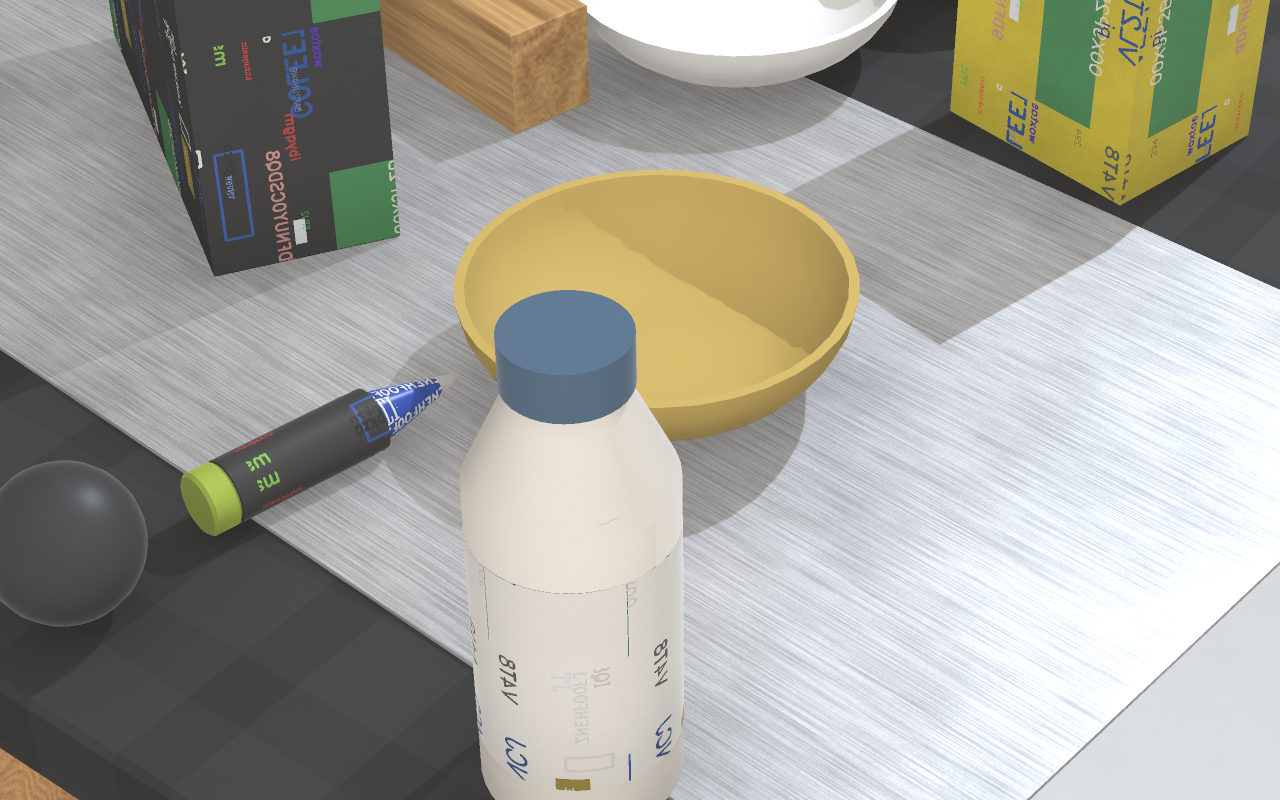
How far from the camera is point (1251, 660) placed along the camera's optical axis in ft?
6.41

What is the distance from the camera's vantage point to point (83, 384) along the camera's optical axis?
28.68 inches

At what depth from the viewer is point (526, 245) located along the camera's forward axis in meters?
0.74

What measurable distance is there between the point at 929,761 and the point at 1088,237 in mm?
231

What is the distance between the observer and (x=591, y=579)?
0.54 meters

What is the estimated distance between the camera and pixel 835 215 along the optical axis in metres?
0.79

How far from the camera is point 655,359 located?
0.73m

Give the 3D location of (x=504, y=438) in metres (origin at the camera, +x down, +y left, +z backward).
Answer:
(0.008, 0.029, -0.536)

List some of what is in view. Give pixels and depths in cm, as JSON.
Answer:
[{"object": "bowl", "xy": [683, 283], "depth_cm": 75.2}, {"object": "bottle", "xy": [574, 563], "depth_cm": 53.8}]

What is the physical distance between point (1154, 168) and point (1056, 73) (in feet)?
0.14

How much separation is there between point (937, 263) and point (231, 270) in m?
0.22

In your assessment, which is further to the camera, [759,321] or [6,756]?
[6,756]

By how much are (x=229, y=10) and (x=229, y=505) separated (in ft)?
0.49

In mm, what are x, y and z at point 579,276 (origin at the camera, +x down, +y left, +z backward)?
(-37, 18, -750)

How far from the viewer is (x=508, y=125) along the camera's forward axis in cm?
83.1

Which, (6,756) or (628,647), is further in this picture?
(6,756)

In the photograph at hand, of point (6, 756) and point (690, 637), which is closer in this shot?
point (690, 637)

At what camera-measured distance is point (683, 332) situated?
0.74 metres
